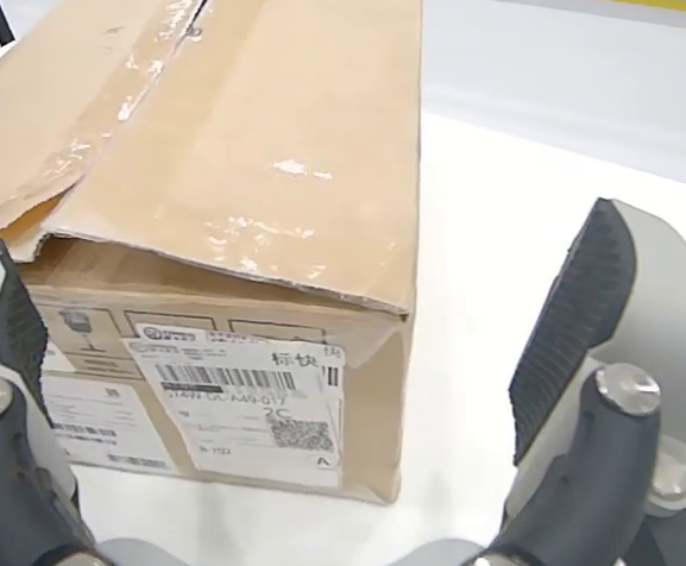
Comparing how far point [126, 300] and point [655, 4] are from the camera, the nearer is point [126, 300].
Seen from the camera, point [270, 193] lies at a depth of 8.3 in.
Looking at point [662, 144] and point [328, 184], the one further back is point [662, 144].
